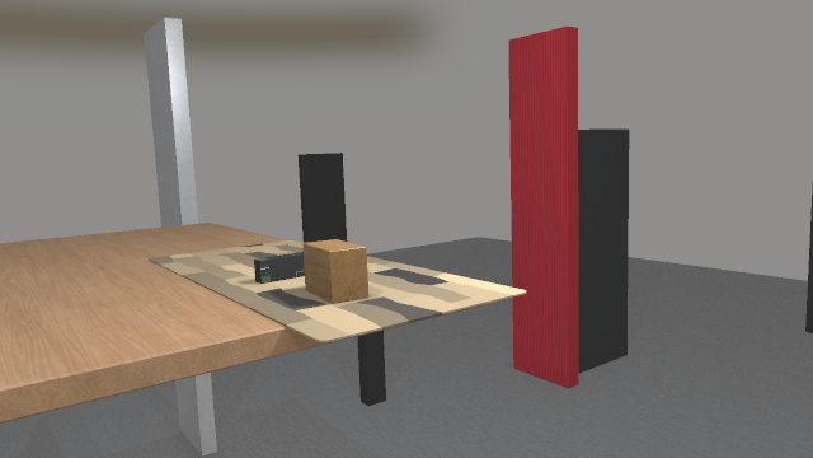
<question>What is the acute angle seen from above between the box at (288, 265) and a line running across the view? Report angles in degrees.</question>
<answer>40 deg</answer>
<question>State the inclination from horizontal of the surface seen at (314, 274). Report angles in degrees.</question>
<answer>90 deg</answer>
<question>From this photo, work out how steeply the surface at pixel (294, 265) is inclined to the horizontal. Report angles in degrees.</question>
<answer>90 deg</answer>
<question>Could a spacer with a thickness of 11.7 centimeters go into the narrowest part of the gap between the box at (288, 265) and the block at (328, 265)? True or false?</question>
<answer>false</answer>
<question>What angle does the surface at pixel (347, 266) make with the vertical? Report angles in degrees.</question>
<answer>0 deg</answer>
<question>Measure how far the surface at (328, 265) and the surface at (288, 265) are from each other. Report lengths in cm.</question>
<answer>16.2 centimeters</answer>
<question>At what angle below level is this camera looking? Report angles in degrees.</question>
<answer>7 deg</answer>
